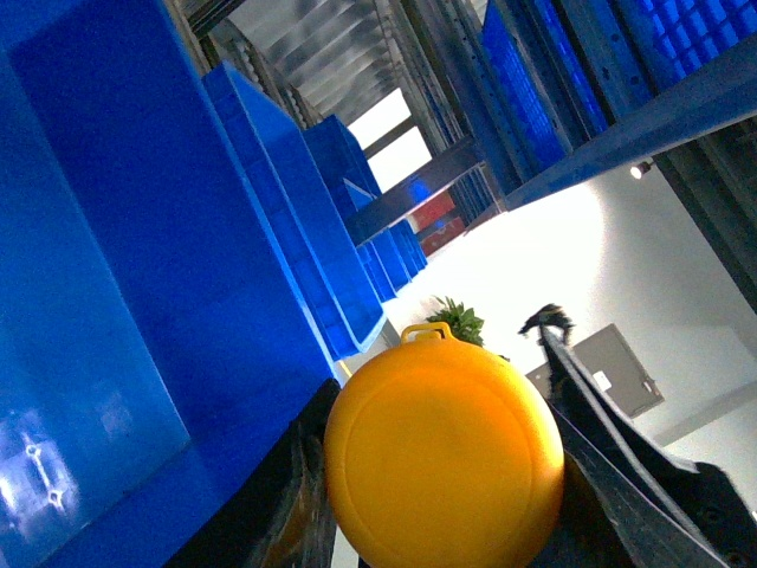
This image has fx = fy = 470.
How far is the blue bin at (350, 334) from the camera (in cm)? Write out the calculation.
True size ≈ 42.7 cm
Edges: (235, 70), (366, 348)
Size in pixels = √((366 − 235)² + (348 − 70)²) = 307 px
Depth = focal length × true size ÷ size in pixels = 470 × 42.7 ÷ 307 = 65.4 cm
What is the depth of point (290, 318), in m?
0.453
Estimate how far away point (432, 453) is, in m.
0.072
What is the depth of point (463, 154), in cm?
98.6
